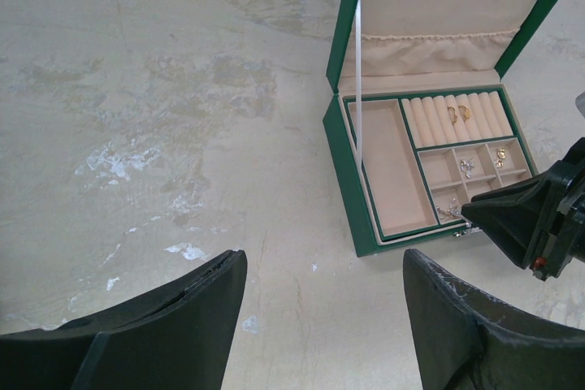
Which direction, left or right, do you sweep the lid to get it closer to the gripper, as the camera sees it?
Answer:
Left.
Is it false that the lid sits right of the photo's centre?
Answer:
No.
